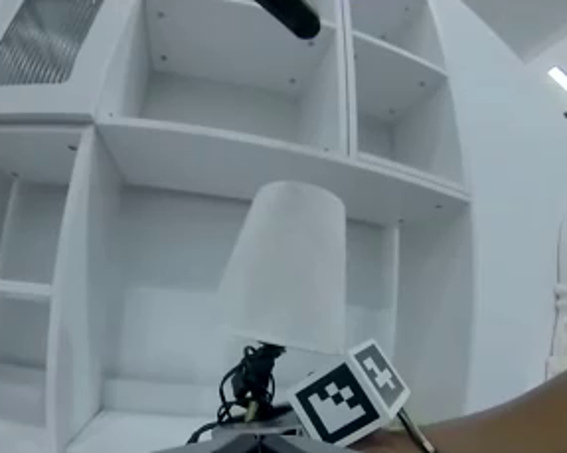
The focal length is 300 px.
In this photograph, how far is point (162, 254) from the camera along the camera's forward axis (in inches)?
23.91

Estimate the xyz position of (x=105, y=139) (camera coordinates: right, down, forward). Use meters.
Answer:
(-0.276, -0.148, 0.430)

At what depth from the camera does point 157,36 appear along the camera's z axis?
594 mm

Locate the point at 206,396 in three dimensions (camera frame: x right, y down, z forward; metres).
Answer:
(-0.159, 0.350, 0.537)

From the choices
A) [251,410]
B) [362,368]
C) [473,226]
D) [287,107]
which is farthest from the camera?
[287,107]

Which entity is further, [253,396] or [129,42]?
[129,42]

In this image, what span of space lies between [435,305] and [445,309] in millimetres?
29

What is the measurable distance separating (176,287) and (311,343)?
43.4 centimetres

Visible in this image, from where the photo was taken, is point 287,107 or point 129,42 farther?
point 287,107

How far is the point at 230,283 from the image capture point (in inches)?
10.48

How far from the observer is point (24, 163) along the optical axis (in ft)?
1.487

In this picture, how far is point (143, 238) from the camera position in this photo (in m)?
0.603

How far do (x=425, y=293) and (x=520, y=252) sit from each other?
1.833 ft

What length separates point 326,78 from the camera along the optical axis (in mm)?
605

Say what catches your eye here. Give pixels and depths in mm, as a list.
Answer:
- shade (289, 264): 263 mm

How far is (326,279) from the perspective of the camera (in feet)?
0.891

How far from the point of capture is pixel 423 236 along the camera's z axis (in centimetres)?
68.2

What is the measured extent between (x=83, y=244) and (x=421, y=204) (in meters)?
0.625
